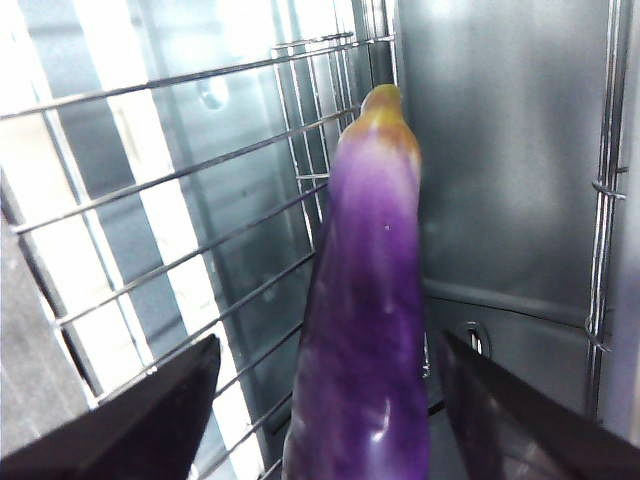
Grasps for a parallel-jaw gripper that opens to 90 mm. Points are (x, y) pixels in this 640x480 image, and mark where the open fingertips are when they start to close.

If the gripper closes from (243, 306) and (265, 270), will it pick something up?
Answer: No

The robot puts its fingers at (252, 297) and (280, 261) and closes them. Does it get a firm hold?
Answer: No

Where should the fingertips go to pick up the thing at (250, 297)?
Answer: [[260, 255], [273, 301]]

